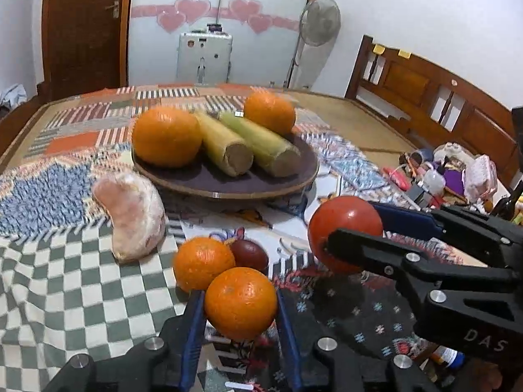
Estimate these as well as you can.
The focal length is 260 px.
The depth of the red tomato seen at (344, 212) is 14.0 cm.
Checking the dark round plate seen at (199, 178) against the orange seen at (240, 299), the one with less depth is the orange.
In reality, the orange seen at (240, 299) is 3.2 cm wide.
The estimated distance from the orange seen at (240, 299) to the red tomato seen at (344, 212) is 8.1 cm.
